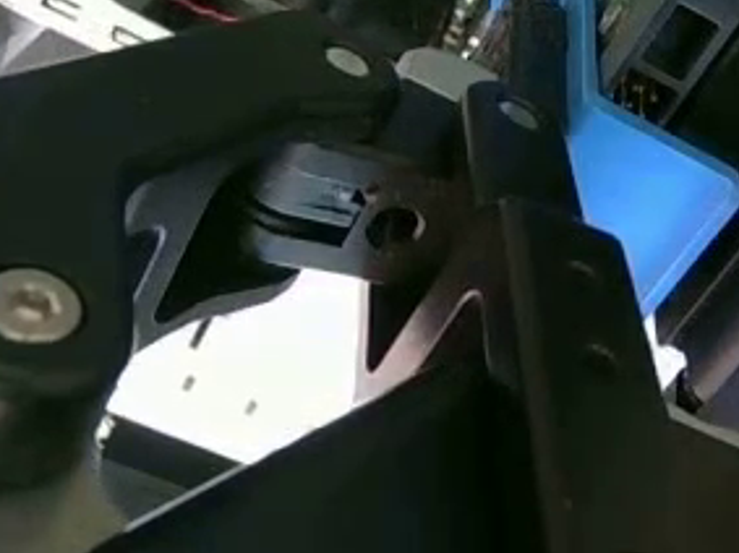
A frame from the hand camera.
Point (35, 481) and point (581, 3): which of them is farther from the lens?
Point (581, 3)
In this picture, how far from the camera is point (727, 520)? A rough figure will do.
3 inches
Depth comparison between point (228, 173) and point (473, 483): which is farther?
Point (228, 173)
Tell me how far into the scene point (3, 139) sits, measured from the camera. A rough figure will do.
3 inches
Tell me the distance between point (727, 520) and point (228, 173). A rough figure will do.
2 inches
